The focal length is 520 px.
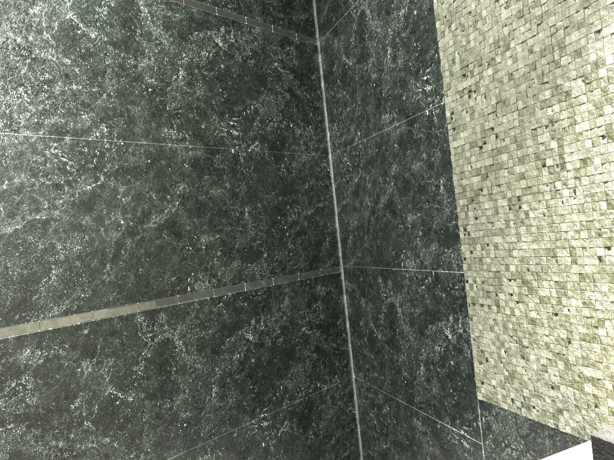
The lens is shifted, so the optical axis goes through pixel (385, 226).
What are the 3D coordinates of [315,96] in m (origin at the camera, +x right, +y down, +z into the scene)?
(-0.34, -0.63, 2.55)

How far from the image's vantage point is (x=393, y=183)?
2.04 metres

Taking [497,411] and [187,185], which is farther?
[187,185]

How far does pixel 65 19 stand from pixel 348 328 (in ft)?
5.60

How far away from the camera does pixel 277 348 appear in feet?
7.30

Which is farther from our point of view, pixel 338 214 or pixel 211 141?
pixel 338 214

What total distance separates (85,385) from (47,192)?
23.6 inches

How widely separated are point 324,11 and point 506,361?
1.83 metres

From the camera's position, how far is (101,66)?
1731 millimetres

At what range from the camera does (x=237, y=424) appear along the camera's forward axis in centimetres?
203

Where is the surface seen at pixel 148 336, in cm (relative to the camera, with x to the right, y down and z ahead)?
(-81, 38, 178)

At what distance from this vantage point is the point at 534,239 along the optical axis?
1364 millimetres

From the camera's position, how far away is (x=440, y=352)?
6.04ft

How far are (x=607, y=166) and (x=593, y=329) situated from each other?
1.25ft

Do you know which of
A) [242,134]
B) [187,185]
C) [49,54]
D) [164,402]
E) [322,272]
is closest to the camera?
[49,54]

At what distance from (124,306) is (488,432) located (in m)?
1.24

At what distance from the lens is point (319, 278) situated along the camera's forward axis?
2468 millimetres

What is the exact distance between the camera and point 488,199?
60.0 inches

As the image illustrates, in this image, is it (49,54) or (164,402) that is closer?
(49,54)

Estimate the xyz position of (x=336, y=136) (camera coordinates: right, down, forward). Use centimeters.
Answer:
(-24, -43, 251)

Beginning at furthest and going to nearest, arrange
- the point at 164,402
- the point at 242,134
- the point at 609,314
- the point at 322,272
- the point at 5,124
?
1. the point at 322,272
2. the point at 242,134
3. the point at 164,402
4. the point at 5,124
5. the point at 609,314

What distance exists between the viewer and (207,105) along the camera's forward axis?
2.05 m

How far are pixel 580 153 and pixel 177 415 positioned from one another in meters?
1.58
